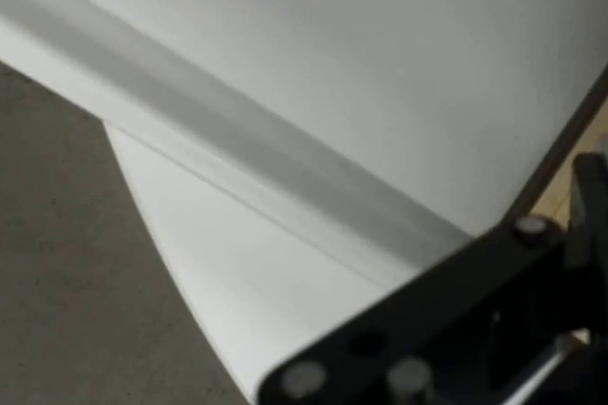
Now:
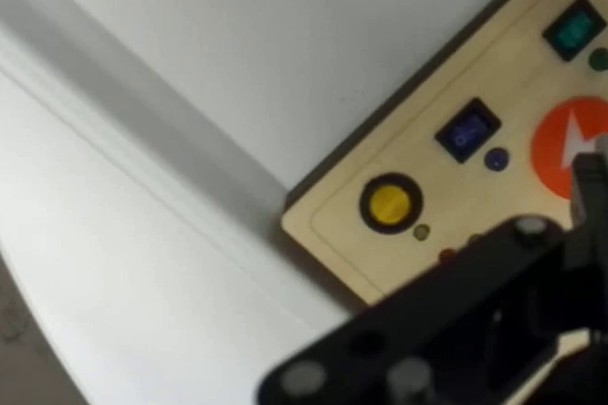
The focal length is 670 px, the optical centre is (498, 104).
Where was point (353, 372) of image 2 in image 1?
on the gripper
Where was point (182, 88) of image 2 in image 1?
[360, 161]
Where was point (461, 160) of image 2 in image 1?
out of view
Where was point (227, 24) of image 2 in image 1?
[391, 86]
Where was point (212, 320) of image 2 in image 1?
hidden
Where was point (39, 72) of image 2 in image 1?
[231, 170]
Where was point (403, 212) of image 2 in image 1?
out of view
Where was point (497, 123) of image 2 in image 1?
out of view
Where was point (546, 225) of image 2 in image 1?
on the gripper
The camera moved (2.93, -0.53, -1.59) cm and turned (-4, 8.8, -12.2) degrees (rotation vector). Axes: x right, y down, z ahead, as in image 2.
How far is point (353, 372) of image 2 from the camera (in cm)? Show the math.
Match in image 1: it moves with the camera, so can't triangulate
Depth by eye ≈ 8.5 cm
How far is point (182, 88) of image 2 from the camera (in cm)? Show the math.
Match in image 1: (360, 161)
Lens distortion: small
Without the rotation = (360, 161) rotated by (4, -8.8, 12.2) degrees = (245, 73)
Parallax in x = 245 - 182 = 63 px
Pixels from centre = 245 - 498 = -253 px
Depth = (focal length * move right - pixels from centre * move ahead) / parallax = (670 * 2.93 - (-253) * (-1.59)) / 63 = (1963.1 - 402.27) / 63 = 1560.83 / 63 = 24.8 cm
